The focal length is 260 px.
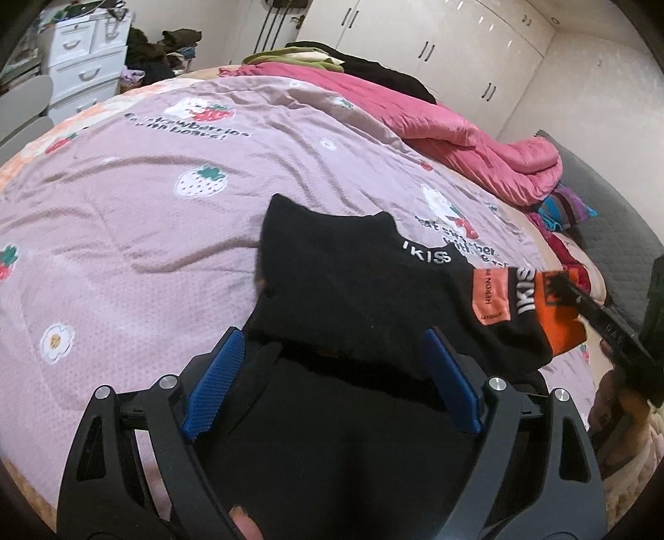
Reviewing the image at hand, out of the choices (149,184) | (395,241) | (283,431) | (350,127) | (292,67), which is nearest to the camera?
(283,431)

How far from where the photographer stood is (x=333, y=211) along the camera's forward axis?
1.089ft

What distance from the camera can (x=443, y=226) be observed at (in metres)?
0.449

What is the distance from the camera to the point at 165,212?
0.217 m

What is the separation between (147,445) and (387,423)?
0.540 feet

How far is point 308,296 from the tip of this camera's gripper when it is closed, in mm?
67

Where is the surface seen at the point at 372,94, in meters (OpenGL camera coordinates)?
(0.138, 0.572, -0.714)

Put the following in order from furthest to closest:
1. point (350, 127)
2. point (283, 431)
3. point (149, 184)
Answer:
point (350, 127), point (149, 184), point (283, 431)

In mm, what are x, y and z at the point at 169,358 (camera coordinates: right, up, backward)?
(-107, -62, -136)

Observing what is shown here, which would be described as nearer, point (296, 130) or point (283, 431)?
point (283, 431)

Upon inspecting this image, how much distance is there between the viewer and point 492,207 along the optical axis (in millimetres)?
713

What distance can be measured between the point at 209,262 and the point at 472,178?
3.461 ft

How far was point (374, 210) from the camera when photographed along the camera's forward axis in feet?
1.253

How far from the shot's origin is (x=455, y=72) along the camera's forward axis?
181.0cm

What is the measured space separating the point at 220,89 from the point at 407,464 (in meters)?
0.751

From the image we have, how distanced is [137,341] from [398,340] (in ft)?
0.638

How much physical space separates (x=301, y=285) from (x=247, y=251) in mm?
70

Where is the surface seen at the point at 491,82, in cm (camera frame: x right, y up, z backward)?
(167.8, 191.1, -178.1)

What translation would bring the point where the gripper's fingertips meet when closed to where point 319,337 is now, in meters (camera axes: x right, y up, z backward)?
(-0.008, -0.016, -0.043)

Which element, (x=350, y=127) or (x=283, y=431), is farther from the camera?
(x=350, y=127)

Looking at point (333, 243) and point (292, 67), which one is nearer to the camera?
point (333, 243)

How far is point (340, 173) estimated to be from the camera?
408 millimetres

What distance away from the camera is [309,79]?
68.0cm

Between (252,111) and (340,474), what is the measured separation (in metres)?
0.595

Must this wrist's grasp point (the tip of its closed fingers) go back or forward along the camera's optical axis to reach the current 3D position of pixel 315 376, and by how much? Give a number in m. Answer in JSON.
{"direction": "forward", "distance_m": 0.038}

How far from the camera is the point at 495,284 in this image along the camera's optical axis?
8.57 inches

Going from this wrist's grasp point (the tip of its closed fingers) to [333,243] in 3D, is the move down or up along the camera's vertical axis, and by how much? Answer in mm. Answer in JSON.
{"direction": "up", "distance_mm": 56}
